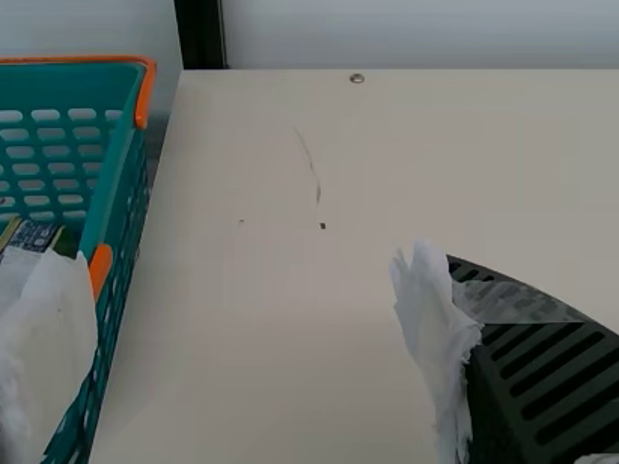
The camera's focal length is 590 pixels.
Query: Taking depth into account, what's the distance between pixel 71,95 and pixel 35,121, in millimeters? A rough figure will do. Just the number.
Result: 45
Query: What's the depth to pixel 35,121, in millimeters? A rough figure will do. Just the number.
Result: 533
Query: Is pixel 369,231 more than 220 millimetres from where the picture was taken? Yes or no?
Result: yes
Query: Depth of pixel 71,95 from the viewer, in millimeters? A rough figure will do. Just the number.
Result: 521
Query: As seen in the photo, which lies farther from the camera: pixel 429,61 or pixel 612,148?
Result: pixel 429,61
Query: Please estimate how far pixel 363,198 lies from pixel 503,357. (Unit: millimeters) A rough figure will do. Just the number.
Result: 357
